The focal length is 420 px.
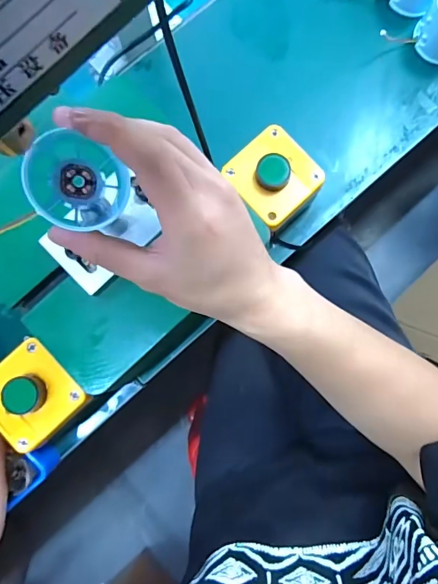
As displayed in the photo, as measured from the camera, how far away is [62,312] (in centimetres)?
34.4

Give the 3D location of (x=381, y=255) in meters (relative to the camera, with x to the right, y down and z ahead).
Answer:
(0.420, -0.095, 1.041)

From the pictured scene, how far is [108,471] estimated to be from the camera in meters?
1.07

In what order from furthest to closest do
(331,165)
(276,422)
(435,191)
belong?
1. (435,191)
2. (276,422)
3. (331,165)

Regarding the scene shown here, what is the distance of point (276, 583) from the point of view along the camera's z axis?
1.137 feet

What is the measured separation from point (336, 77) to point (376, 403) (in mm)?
324

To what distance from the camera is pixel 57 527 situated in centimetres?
105.3

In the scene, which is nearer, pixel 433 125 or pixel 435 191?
pixel 433 125

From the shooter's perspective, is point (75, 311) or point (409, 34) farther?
point (409, 34)

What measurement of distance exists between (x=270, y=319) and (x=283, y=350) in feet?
0.12

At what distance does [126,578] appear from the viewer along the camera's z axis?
922 mm

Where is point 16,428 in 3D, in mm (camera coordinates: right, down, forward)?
(-154, 106, 342)

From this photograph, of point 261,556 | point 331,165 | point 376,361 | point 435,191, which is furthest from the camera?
point 435,191

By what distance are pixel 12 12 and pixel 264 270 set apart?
210mm

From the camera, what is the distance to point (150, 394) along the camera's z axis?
1.06 m

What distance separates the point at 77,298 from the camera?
13.45 inches

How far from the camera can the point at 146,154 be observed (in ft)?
0.71

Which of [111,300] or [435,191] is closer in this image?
[111,300]

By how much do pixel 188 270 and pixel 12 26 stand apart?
17.3cm

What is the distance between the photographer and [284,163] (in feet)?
1.13

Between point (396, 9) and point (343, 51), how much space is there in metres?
0.07

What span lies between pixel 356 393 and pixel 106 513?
37.59 inches

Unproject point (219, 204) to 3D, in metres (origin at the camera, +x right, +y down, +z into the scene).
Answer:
(0.001, -0.050, 0.243)
